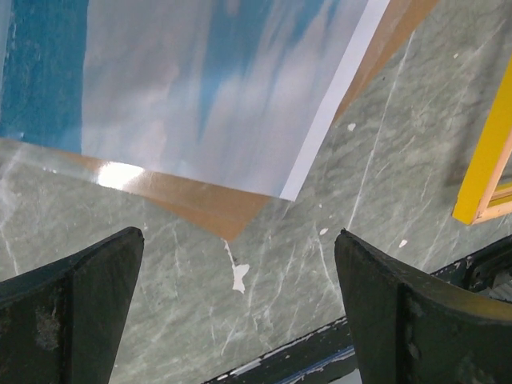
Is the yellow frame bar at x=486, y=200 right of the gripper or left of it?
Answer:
right
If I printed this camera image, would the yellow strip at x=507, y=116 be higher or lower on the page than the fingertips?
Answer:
higher
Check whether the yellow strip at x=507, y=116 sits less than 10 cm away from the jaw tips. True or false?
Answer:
false
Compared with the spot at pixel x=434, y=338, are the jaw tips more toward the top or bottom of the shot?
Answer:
top
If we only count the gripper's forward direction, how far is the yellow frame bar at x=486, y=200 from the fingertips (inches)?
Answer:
4 in
